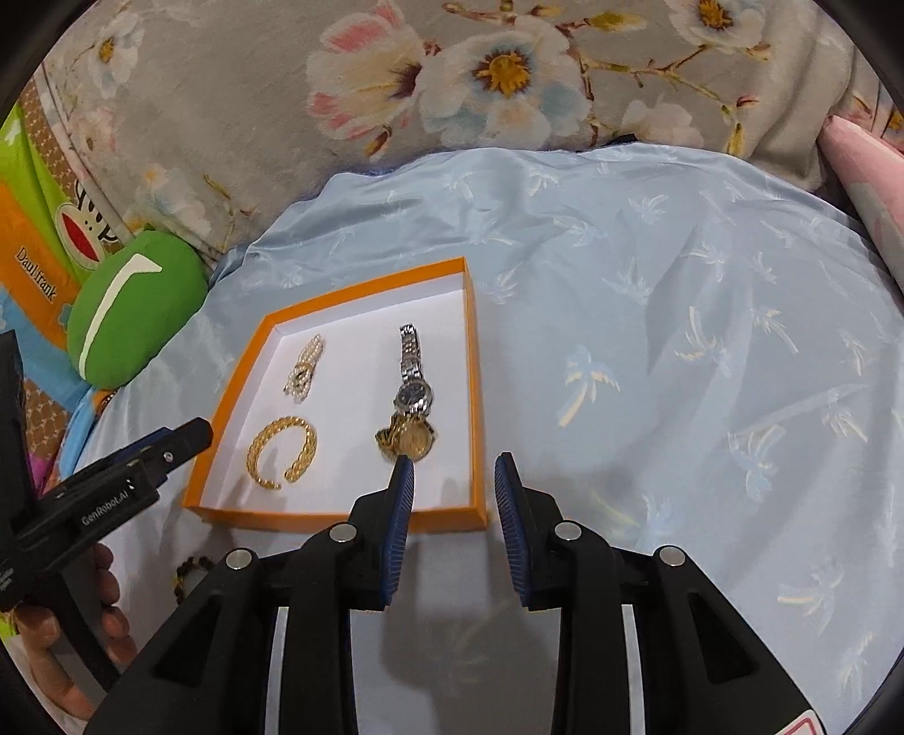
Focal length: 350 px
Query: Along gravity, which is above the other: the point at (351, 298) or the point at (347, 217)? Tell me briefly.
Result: The point at (347, 217) is higher.
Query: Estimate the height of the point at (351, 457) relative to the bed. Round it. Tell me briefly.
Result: It's 0 cm up.
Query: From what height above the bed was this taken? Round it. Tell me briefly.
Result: It's 17 cm up.
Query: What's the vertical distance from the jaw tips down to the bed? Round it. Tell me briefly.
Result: I'd estimate 5 cm.
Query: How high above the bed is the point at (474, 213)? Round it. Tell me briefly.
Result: Its height is 2 cm.
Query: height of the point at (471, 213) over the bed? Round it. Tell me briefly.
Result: It's 2 cm up.
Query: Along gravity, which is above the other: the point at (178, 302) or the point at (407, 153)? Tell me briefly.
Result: The point at (407, 153) is higher.
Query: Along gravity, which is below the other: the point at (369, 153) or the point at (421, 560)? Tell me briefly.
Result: The point at (421, 560) is lower.
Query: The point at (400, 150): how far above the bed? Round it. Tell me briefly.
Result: Its height is 9 cm.
